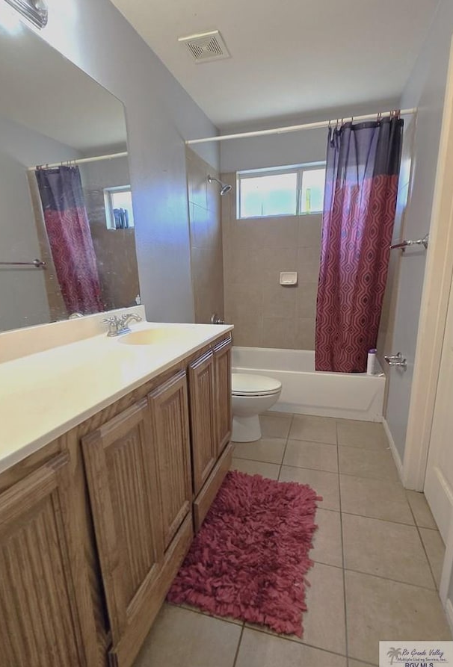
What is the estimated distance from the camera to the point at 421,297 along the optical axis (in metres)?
1.50

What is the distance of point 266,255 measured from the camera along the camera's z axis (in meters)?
2.96

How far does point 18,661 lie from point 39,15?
1783 millimetres

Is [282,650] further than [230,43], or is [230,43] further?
[230,43]

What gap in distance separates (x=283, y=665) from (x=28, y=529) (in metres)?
0.93

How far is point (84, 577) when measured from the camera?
68 centimetres

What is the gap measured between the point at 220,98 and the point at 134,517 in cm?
265

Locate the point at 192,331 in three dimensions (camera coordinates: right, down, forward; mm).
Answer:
(-169, -13, 1513)

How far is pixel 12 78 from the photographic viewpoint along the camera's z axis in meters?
1.00

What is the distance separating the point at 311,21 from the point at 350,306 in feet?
5.59

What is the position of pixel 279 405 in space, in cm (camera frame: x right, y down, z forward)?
(43, 58, 249)

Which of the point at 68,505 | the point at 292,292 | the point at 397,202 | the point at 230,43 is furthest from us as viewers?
the point at 292,292

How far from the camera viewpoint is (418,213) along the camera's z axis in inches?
64.7

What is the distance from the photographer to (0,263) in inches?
39.0

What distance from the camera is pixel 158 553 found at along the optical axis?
3.28 ft

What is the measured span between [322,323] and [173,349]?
1.62m

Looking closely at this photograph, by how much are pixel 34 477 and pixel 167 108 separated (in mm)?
2155

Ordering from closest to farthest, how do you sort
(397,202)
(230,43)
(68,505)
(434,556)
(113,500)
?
(68,505)
(113,500)
(434,556)
(230,43)
(397,202)

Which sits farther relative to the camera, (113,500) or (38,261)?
(38,261)

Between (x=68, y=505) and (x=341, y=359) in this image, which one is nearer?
(x=68, y=505)

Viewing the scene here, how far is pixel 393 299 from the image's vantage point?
7.07 feet

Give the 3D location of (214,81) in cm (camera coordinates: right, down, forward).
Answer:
(-8, -169, 201)

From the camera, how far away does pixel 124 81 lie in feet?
4.94
